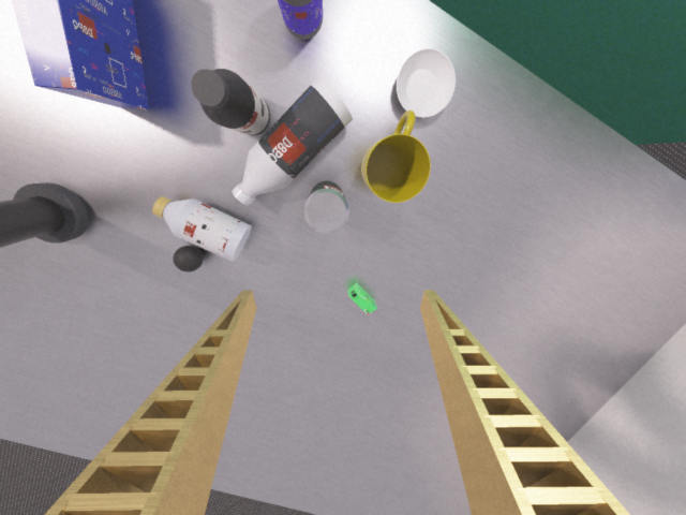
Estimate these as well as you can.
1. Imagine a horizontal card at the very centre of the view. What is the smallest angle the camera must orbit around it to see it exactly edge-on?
70 deg
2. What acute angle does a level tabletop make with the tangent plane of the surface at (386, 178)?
0 deg
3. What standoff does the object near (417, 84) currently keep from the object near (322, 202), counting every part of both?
5.6 inches
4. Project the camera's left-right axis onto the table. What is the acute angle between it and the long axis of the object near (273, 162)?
42 deg
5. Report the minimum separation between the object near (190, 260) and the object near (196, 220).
0.6 inches
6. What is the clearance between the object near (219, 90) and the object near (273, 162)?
0.4 inches
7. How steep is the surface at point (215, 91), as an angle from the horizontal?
0 deg
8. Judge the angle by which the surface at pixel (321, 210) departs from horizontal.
0 deg
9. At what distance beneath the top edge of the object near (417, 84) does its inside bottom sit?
0.7 inches
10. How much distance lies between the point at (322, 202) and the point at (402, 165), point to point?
7.2 inches
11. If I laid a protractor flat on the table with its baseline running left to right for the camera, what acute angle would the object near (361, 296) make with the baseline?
48 deg
